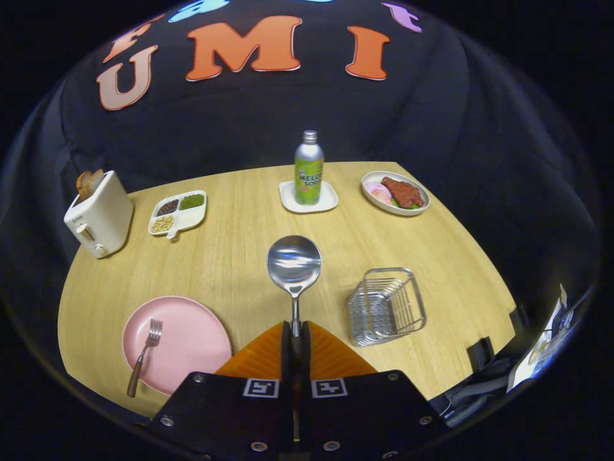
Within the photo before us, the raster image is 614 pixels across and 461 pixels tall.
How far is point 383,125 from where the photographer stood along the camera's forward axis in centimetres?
68.0

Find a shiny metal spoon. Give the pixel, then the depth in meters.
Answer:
(294, 264), 0.151 meters

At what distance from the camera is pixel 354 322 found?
0.283 m

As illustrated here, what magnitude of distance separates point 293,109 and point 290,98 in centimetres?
4.7

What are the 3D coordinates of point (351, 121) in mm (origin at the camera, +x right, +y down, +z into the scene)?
(164, -449, 651)

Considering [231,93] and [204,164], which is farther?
[204,164]

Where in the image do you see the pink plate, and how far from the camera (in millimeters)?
(188, 339), 246 millimeters

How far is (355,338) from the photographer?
26.5 cm

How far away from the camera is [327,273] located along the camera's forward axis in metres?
0.367

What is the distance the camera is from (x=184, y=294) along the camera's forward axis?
0.316 m

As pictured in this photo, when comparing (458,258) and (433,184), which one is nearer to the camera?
(458,258)

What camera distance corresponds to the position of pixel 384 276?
356mm

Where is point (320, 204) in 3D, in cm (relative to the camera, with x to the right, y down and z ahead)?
(3.3, -7.4, 51.5)

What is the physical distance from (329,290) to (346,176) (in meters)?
0.439

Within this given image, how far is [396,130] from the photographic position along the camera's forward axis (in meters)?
0.703

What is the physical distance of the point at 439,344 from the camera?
0.812 ft

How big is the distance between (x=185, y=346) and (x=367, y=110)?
0.896m

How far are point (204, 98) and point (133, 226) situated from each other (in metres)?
0.495

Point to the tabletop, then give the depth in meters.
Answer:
(239, 250), 0.404 meters

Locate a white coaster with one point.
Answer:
(291, 194)

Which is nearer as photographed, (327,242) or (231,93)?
(327,242)
